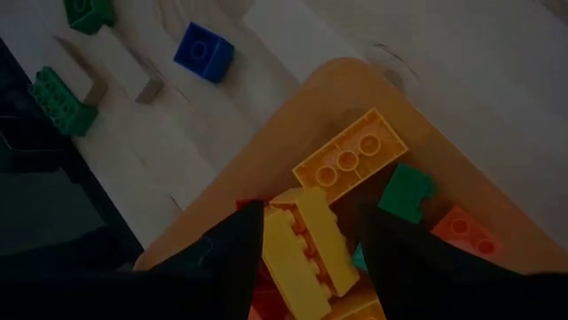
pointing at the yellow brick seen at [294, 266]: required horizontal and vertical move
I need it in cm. 0.6 left / 5.3 down
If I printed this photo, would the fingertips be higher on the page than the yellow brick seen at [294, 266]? yes
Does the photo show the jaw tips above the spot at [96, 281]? yes
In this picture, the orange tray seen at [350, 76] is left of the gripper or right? right
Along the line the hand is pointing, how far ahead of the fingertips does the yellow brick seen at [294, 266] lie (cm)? 3.2
